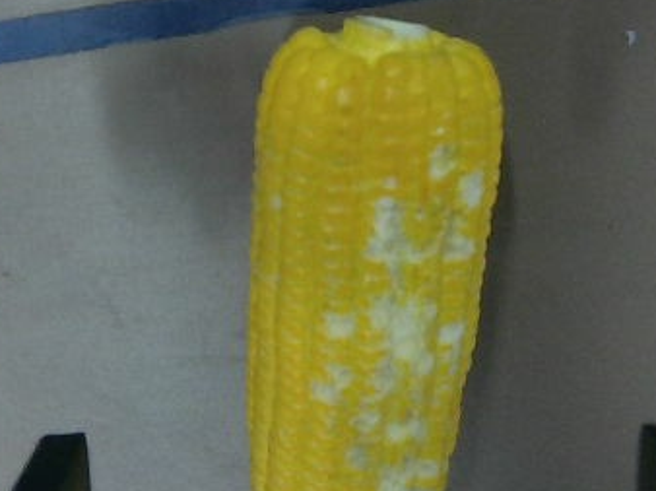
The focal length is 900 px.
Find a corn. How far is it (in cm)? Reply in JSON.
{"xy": [379, 127], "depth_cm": 16.9}
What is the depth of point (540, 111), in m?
0.213
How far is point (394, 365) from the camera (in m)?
0.180
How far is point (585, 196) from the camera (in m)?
0.220
